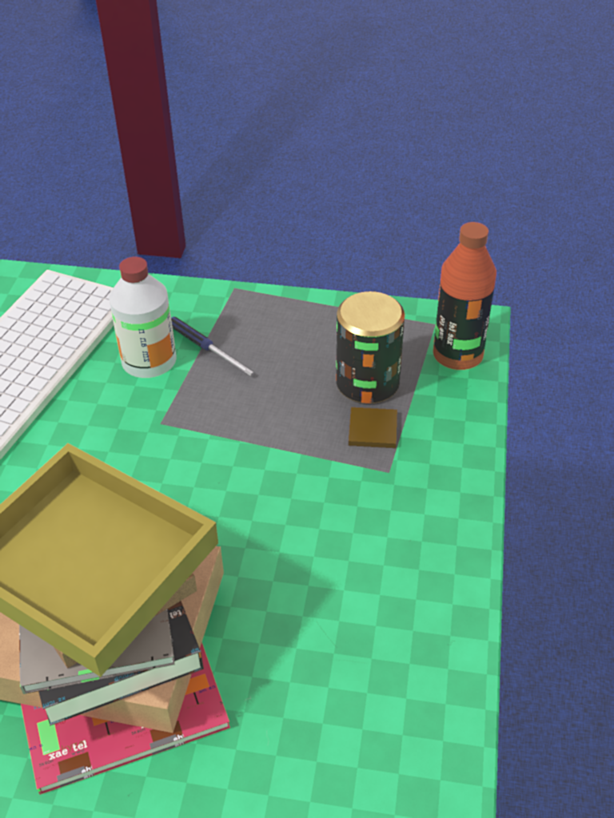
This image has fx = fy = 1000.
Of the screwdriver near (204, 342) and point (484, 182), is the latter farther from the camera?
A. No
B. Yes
B.
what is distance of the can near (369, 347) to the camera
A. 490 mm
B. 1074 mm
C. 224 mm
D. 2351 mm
B.
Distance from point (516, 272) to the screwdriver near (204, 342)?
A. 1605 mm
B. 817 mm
A.
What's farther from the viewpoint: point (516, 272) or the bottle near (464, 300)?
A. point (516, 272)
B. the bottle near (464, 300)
A.
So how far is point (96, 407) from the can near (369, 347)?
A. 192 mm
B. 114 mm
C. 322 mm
C.
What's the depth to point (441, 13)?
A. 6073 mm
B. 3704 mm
B.
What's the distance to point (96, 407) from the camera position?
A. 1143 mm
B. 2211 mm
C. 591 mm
A.
